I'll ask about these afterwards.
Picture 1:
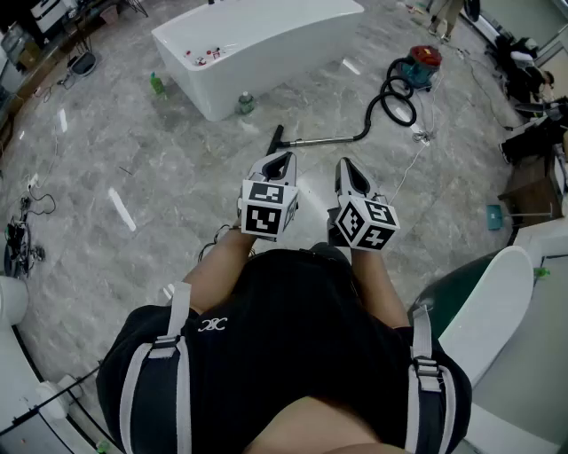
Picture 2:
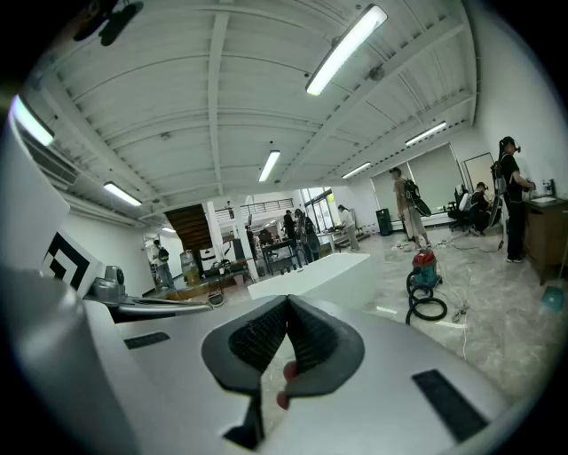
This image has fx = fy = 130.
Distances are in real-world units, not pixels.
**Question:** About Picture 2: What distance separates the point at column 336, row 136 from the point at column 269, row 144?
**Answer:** around 1.57 m

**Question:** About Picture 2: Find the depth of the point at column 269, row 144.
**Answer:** around 2.57 m

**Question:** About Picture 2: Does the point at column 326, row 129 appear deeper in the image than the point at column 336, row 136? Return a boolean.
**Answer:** false

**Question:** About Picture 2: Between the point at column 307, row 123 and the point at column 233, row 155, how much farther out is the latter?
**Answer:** around 0.43 m

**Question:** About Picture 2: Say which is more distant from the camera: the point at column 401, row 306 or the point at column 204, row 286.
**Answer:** the point at column 204, row 286

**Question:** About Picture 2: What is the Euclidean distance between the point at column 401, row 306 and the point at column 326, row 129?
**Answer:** around 3.10 m

